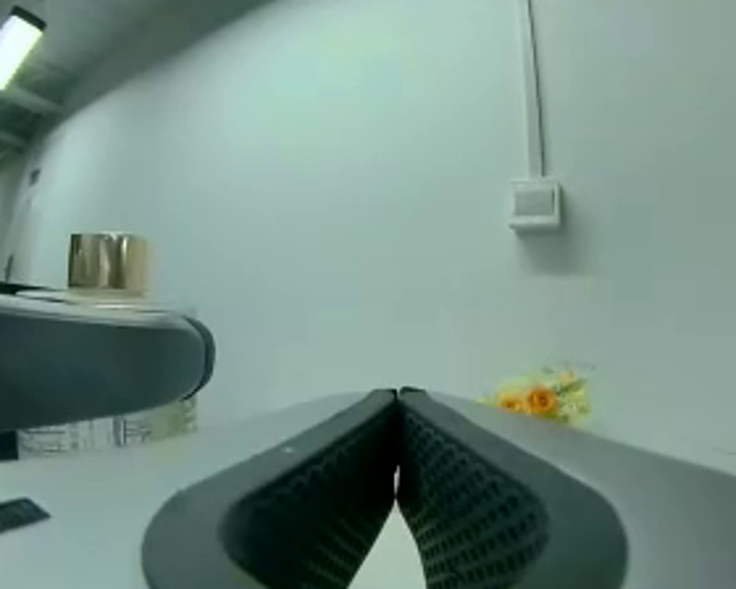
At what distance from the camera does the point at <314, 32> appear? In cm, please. About 102.5 cm.
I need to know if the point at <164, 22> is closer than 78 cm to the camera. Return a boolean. False
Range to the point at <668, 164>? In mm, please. About 539 mm.
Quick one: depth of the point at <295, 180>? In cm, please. About 99.7 cm.
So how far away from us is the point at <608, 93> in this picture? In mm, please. About 591 mm.
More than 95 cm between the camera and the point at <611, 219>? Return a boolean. False
